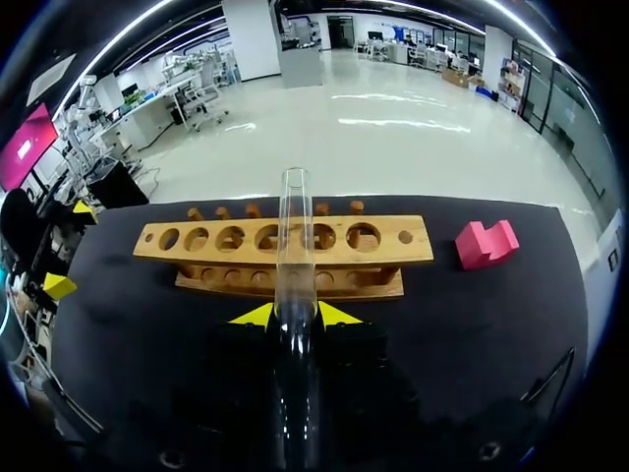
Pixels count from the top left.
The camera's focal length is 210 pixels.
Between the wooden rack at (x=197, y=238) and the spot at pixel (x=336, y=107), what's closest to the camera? The wooden rack at (x=197, y=238).
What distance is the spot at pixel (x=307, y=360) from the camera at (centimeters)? Roughly 8.0 cm.
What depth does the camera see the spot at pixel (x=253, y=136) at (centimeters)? Roughly 202.7 cm.
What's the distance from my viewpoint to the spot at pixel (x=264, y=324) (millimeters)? Roughly 80 mm.
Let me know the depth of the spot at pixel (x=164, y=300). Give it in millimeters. Roughly 198 mm.
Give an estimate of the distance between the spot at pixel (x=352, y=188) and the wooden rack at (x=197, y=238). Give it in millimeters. Roughly 1373 mm.
